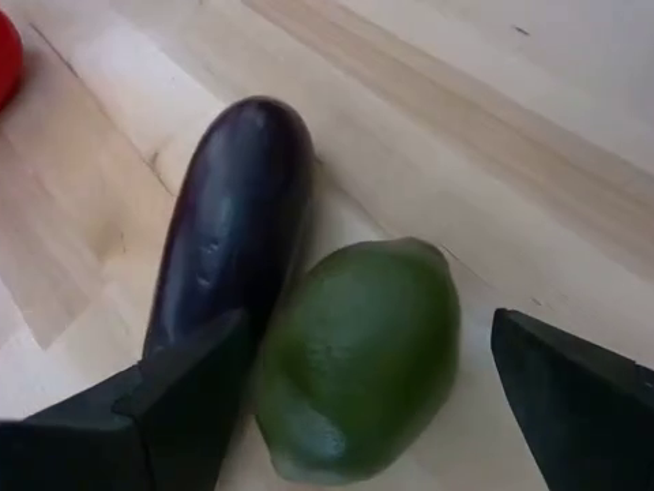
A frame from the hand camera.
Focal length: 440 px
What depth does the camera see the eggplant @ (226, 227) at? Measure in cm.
14.0 centimetres
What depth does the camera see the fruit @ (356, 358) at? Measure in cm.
10.5 centimetres
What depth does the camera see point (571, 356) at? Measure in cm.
7.6 centimetres
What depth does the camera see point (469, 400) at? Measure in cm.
13.8 centimetres
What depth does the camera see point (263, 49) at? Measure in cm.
20.6 centimetres
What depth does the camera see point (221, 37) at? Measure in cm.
21.6 centimetres
